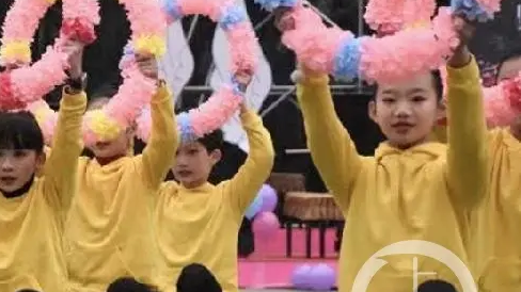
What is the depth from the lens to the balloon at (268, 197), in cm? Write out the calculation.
Opposite edges: (267, 183), (267, 211)
True size across the view ≈ 30.2 cm
Apparent size = 211 - 183 = 28 px
Focal length ≈ 2510 px
Depth = focal length * true size / apparent size = 2510 * 30.2 / 28 = 2707.2 cm
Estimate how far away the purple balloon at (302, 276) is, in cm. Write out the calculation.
Opposite edges: (304, 263), (304, 290)
True size across the view ≈ 24.5 cm
Apparent size = 290 - 263 = 27 px
Depth = focal length * true size / apparent size = 2510 * 24.5 / 27 = 2277.6 cm
